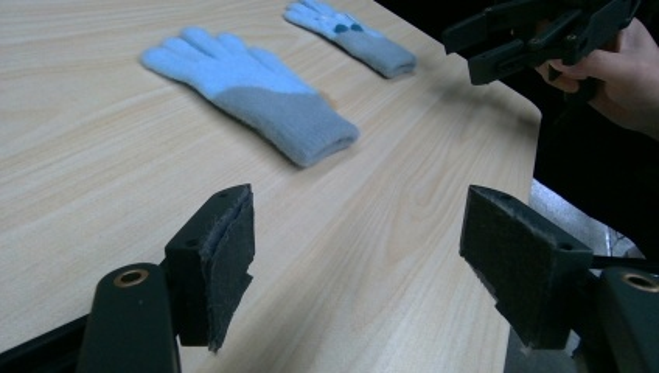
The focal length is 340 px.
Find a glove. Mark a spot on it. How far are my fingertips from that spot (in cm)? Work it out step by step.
Where the fingertips would meet: at (358, 209), depth ≈ 11.4 cm
Glove: at (238, 75), depth ≈ 20.7 cm
Ahead = object depth - fingertip depth = 20.7 - 11.4 = 9.3 cm
Right of the fingertips ≈ -6.6 cm
Down from the fingertips ≈ -7.6 cm
Distance = sqrt(ahead^2 + right^2 + down^2) = sqrt(9.3^2 + (-6.6)^2 + (-7.6)^2) = 13.7 cm
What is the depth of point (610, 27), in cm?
24.4
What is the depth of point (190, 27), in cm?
23.0
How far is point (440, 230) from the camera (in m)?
0.200
